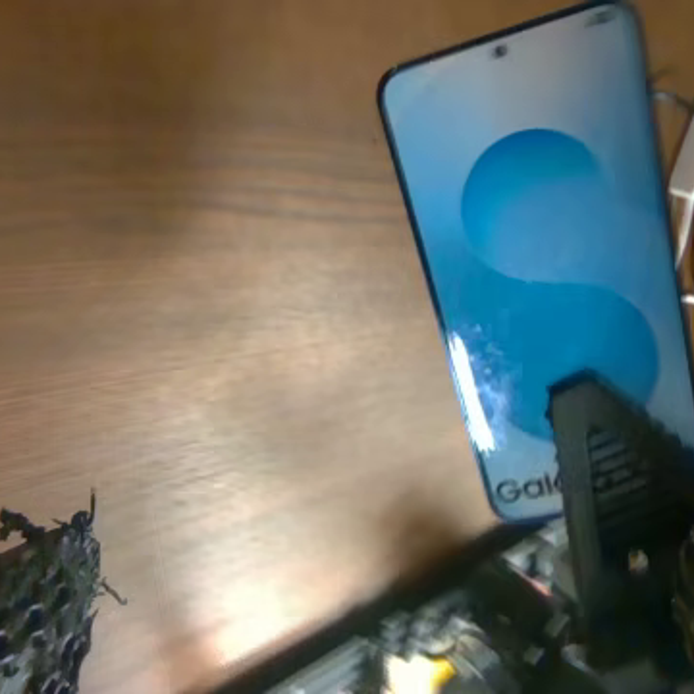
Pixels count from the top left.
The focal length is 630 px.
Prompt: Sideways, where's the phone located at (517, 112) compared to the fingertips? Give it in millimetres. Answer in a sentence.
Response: To be in line with the phone located at (517, 112), the fingertips should slide 34 millimetres right.

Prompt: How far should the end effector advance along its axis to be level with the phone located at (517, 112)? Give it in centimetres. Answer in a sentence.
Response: Counting only the direction the gripper points, the phone located at (517, 112) is ahead of the jaw tips by 11.6 centimetres.

